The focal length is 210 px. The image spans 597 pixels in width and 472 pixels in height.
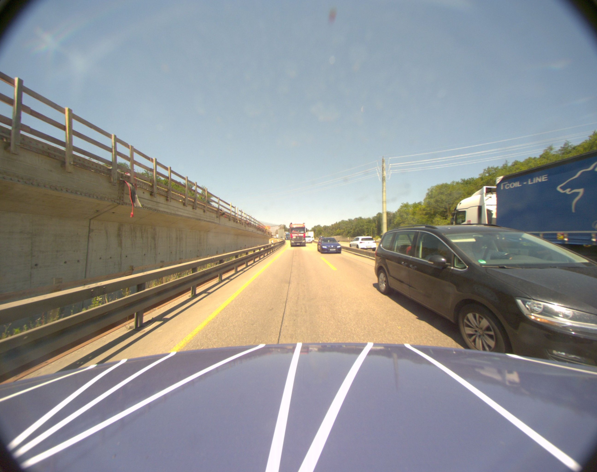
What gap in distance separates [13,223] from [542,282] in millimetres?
11205

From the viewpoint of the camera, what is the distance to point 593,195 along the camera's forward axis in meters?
6.30

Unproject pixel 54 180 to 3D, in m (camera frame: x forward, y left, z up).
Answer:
(5.53, 6.47, 1.52)

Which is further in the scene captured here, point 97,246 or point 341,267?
point 341,267

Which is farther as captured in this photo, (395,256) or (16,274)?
(16,274)

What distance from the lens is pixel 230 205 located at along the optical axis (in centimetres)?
2017

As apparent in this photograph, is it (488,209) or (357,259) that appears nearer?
(488,209)

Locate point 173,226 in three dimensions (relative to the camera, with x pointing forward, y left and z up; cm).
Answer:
(1201, 724, 70)

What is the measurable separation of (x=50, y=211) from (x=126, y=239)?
334 centimetres

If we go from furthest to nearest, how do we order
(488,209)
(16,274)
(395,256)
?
(488,209)
(16,274)
(395,256)

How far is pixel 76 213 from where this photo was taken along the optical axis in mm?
6587

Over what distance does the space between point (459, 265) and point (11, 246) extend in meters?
10.9

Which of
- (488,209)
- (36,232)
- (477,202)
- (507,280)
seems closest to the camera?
(507,280)

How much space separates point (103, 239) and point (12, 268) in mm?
2665

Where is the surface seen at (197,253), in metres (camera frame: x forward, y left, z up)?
(15.73, 7.70, -1.15)

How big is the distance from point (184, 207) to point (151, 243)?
8.11ft

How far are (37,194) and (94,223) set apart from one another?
8.71ft

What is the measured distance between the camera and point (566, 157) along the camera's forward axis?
5567 cm

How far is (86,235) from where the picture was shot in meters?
7.40

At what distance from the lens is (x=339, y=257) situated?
16.3 metres

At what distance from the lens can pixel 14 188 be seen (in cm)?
476

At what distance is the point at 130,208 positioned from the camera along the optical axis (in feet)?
24.1

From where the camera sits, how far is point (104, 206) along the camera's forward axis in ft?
22.9
